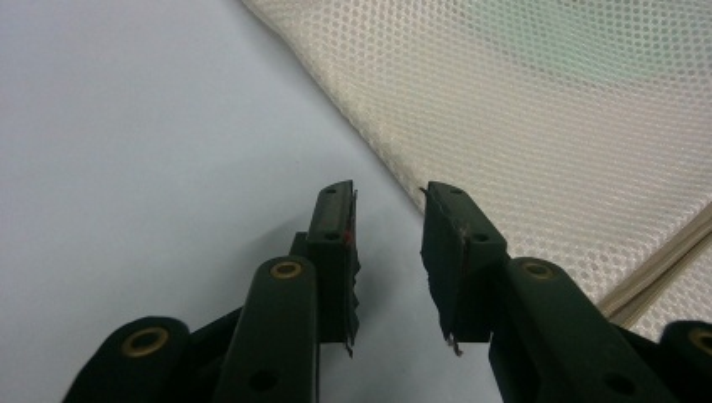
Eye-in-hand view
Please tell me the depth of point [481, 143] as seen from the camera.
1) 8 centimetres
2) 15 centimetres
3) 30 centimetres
2
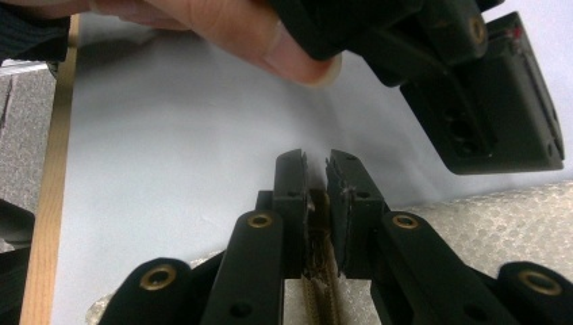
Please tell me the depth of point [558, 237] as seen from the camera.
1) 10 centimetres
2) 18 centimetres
1
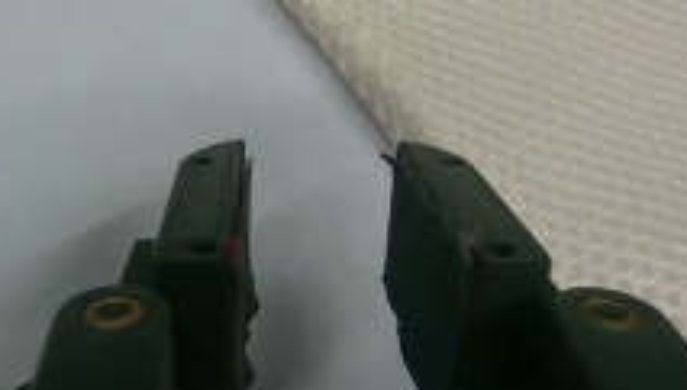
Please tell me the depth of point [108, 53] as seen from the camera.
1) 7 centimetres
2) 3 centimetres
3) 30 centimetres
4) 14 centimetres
4
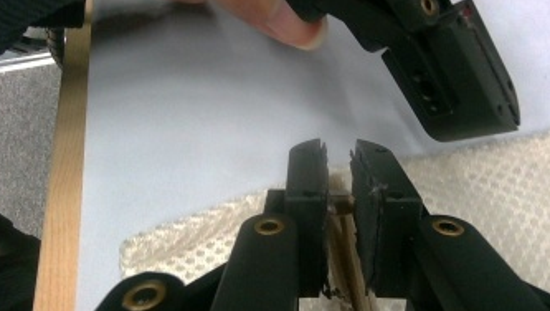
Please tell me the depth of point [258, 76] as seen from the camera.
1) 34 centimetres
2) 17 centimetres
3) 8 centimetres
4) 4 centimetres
2
